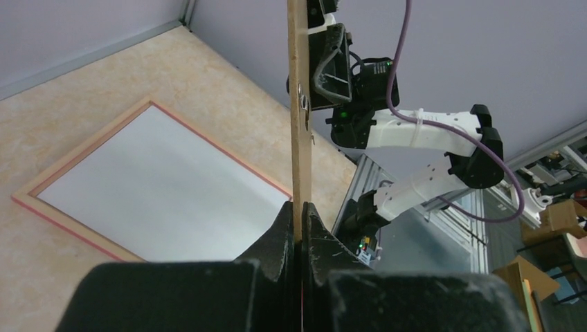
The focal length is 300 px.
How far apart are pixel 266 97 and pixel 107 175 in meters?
0.501

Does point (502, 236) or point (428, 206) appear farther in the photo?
point (502, 236)

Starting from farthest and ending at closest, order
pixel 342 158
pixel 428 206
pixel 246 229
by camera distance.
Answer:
1. pixel 428 206
2. pixel 342 158
3. pixel 246 229

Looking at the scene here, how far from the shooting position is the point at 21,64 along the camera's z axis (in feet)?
1.865

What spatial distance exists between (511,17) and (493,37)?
0.155ft

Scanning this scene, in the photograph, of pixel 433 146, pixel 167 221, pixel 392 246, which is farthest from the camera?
pixel 392 246

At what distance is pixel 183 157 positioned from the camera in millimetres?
678

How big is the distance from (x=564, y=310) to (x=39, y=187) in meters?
3.141

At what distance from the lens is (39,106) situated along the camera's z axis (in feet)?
1.892

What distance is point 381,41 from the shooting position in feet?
2.570

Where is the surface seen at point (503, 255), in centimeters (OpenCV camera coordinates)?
(178.5, 77.8, 257.4)

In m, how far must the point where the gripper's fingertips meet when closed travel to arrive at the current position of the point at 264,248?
0.066

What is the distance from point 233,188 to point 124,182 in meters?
0.225

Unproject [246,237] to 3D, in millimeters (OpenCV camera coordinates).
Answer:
(-113, 156, 653)

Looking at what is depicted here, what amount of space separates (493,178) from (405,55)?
41.4cm

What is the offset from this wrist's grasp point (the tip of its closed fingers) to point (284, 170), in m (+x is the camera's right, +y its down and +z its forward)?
(-0.037, -0.008, 0.664)

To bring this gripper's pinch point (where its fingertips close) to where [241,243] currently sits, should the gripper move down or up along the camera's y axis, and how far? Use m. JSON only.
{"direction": "down", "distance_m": 0.146}

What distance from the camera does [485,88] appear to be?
2.481 feet

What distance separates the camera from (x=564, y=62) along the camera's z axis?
0.664 m

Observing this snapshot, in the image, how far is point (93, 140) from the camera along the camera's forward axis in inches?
23.32

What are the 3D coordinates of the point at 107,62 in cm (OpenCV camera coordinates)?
(-45.5, -24.7, 70.5)

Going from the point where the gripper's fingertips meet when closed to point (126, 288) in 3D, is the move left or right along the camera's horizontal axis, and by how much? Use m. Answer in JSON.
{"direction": "left", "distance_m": 0.018}

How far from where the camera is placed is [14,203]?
48.2 cm

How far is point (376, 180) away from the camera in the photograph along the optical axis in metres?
0.983

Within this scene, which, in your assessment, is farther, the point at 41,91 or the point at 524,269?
the point at 524,269

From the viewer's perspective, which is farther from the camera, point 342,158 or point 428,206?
point 428,206

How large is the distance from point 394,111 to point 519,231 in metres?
3.334
